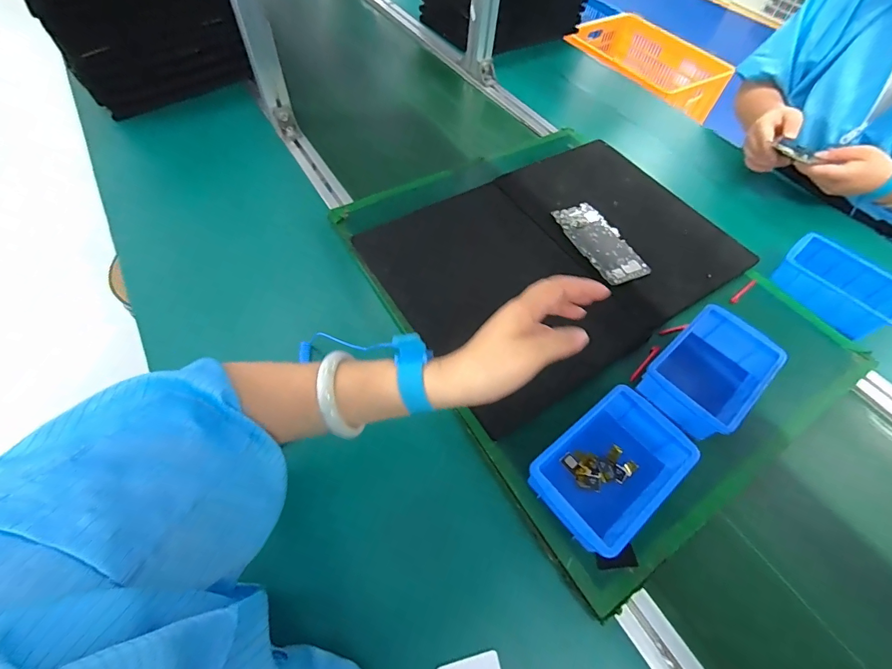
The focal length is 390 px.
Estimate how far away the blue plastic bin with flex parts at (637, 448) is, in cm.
39.6
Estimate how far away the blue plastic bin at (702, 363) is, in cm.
46.6
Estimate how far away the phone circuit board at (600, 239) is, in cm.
59.2
